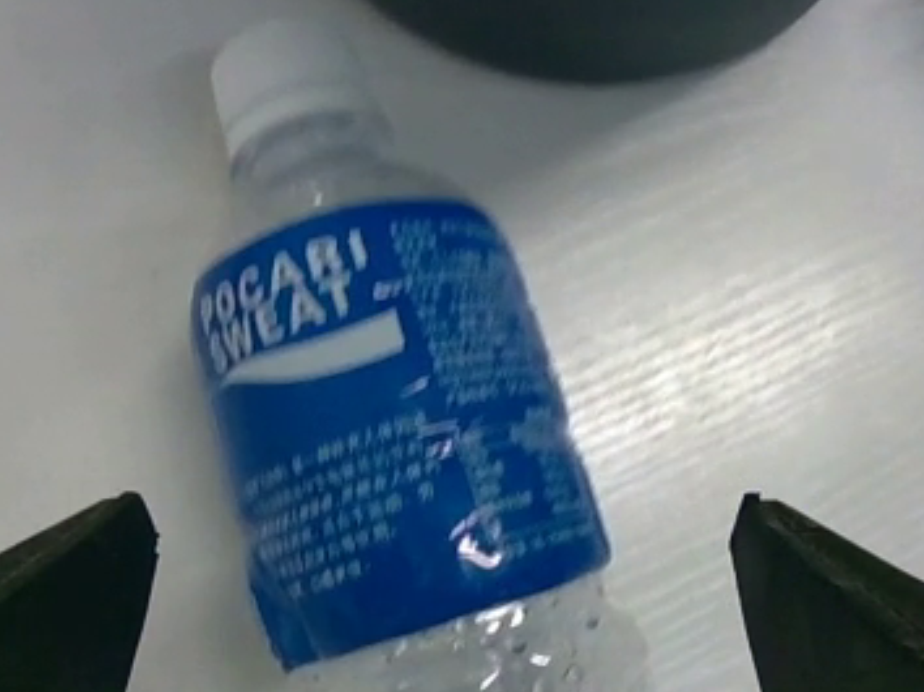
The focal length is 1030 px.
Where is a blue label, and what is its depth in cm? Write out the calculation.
Pixel: (408, 473)
Endpoints: (321, 218), (446, 619)
Size in pixels = sqrt((446 - 321)^2 + (619 - 218)^2) = 420 px
True size: about 6.5 cm
Distance = focal length * true size / size in pixels = 1030 * 6.5 / 420 = 15.9 cm
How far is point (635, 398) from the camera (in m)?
0.22
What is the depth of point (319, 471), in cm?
15.5
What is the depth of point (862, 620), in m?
0.10
